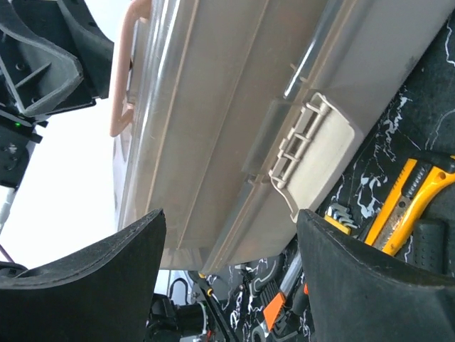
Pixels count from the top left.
Input: From the fingertips, how far forward (along the gripper axis) is the yellow utility knife at (416, 196)?
[A] 57 mm
[B] 259 mm
[C] 553 mm
[D] 121 mm
Output: A
Input: How far sideways must you move the gripper to be aligned with the yellow utility knife at (416, 196)?
[A] 151 mm to the left
[B] 151 mm to the right
Output: B
